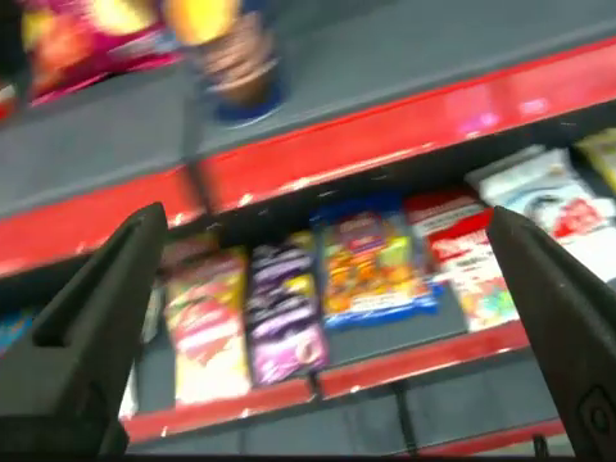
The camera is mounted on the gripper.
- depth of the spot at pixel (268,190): 30 centimeters
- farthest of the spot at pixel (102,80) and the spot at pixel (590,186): the spot at pixel (590,186)
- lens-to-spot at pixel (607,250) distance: 61 centimeters
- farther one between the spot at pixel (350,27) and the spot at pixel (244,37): the spot at pixel (350,27)
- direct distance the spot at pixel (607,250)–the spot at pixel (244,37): 60 centimeters
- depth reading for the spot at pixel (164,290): 75 centimeters
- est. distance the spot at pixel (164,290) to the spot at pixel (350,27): 56 centimeters
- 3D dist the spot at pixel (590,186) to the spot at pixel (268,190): 66 centimeters
